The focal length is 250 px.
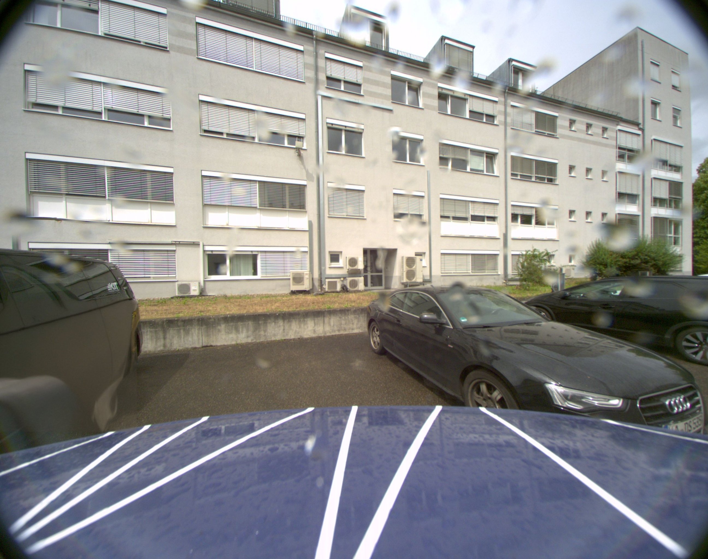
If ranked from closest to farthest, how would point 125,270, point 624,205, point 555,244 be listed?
point 125,270 → point 555,244 → point 624,205

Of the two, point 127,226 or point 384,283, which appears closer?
point 127,226

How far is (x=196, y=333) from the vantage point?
17.6 feet

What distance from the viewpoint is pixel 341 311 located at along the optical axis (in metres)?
6.72

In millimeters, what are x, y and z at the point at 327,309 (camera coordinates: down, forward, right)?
(792, 7342, -840)

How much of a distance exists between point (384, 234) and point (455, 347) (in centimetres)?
1033

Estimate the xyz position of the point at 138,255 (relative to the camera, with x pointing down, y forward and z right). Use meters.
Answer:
(-1.23, 11.25, -9.83)

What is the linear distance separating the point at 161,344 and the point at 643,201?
102ft

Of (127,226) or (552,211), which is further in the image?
(552,211)

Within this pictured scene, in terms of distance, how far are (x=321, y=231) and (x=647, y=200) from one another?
26.2 metres

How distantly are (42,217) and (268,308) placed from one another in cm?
890

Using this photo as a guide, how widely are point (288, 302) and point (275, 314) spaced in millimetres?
2406

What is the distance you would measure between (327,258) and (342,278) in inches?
46.9

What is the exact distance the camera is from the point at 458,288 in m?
14.1

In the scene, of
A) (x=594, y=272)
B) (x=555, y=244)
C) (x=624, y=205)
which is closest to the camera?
(x=594, y=272)

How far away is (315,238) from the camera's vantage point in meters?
11.6

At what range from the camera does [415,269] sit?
12.6 m

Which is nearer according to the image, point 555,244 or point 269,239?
point 269,239

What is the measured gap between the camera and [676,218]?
68.0 ft

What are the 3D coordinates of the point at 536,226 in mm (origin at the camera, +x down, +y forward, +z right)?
(-3613, 16011, 11645)

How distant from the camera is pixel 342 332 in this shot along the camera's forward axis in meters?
6.34

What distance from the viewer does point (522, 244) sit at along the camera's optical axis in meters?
15.6

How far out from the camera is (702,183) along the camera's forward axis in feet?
86.5
